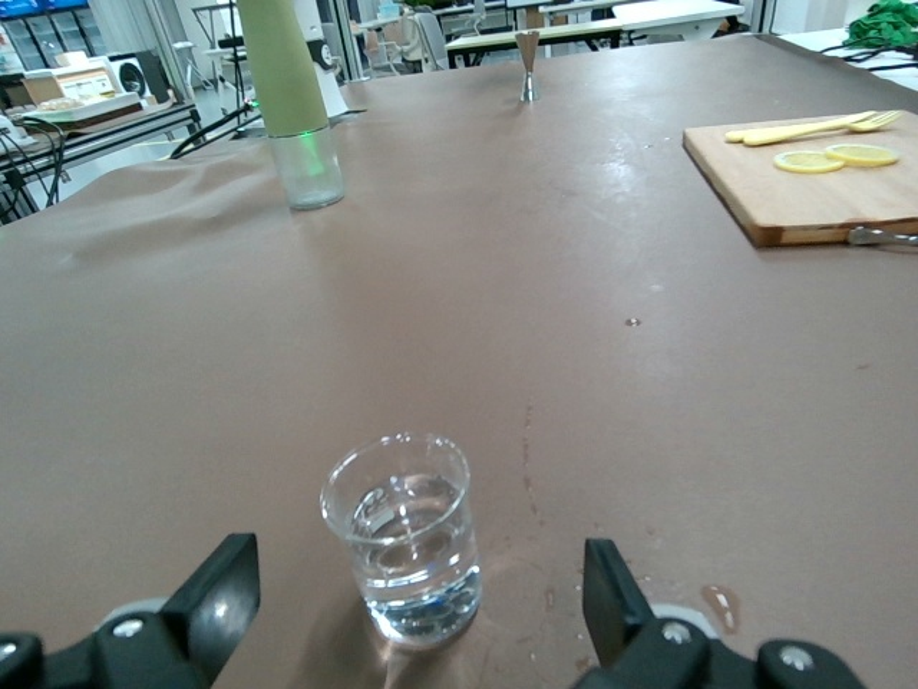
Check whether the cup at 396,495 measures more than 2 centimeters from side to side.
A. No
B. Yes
B. Yes
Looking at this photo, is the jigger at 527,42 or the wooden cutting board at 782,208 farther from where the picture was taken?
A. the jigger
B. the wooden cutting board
A. the jigger
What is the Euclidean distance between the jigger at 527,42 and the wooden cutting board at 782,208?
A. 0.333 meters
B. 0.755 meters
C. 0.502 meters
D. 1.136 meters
B. 0.755 meters
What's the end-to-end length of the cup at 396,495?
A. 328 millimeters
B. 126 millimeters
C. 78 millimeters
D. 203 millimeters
C. 78 millimeters
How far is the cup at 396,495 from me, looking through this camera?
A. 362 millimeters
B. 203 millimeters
B. 203 millimeters
